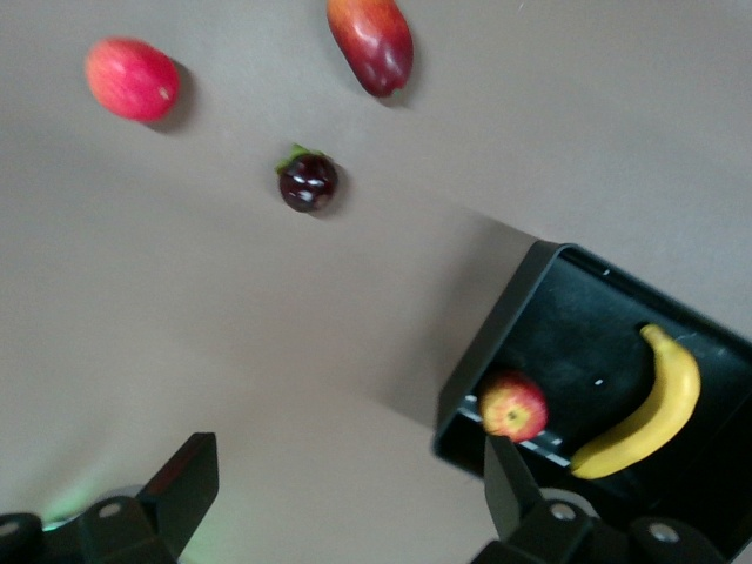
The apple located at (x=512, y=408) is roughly 7.0 centimetres across.
